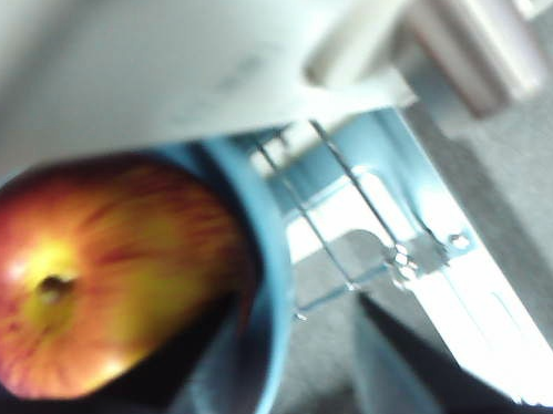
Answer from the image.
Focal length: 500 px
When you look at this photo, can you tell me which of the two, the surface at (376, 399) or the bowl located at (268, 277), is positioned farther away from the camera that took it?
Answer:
The bowl located at (268, 277)
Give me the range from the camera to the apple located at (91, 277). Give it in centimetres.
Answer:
About 11.5 cm
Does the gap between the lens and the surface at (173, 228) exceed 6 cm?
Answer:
Yes
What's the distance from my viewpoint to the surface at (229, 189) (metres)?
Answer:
About 0.124 m
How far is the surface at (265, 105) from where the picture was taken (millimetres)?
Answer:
About 77 mm
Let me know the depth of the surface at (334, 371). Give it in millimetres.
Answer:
About 268 mm
